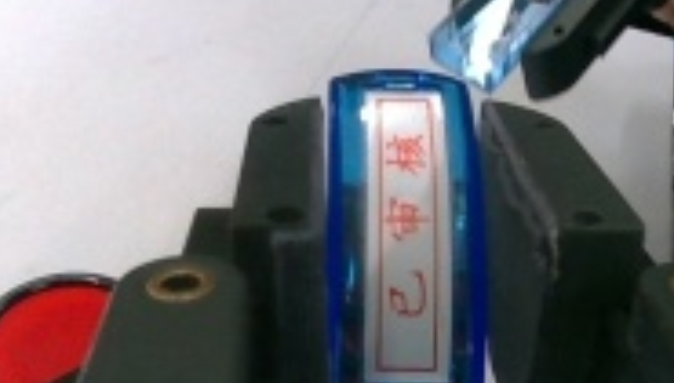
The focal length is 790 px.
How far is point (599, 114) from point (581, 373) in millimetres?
393

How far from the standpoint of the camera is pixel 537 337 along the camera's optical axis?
0.087 m

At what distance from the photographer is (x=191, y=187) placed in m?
0.363

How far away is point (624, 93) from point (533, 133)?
0.405 metres

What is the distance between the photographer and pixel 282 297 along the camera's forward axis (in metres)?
0.084

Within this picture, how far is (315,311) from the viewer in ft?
0.281

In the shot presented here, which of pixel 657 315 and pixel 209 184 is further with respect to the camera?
pixel 209 184

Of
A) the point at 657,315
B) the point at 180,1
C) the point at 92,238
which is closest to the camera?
the point at 657,315

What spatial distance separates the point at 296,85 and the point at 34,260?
0.589 feet

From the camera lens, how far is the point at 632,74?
498mm

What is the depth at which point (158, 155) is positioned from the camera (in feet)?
1.240

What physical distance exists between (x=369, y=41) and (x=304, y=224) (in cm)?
41.4

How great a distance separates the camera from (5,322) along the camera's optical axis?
277mm

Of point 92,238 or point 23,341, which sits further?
point 92,238

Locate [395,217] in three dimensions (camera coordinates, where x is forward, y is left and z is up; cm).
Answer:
(9.5, -0.7, -0.3)

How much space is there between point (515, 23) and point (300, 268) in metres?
0.164

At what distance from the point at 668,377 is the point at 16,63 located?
1.345 feet

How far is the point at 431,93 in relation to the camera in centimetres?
10.2

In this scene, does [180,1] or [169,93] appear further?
[180,1]

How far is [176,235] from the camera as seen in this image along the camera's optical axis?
1.109 feet

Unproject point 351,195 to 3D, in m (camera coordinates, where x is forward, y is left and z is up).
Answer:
(0.096, -0.002, -0.001)

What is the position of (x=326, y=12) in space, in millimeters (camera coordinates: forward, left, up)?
(507, 7, 112)

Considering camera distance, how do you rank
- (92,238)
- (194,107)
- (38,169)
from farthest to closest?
(194,107) > (38,169) > (92,238)
